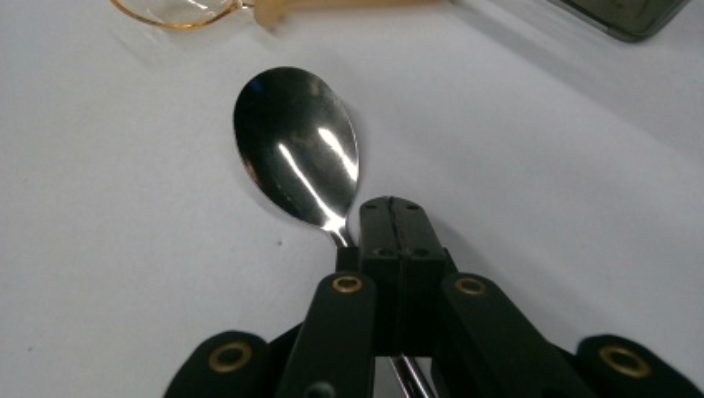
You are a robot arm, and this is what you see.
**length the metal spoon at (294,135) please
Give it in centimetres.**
Around 4.6 cm

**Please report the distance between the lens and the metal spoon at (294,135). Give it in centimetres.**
Around 9.8 cm

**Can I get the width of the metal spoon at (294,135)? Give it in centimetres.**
Around 3.1 cm

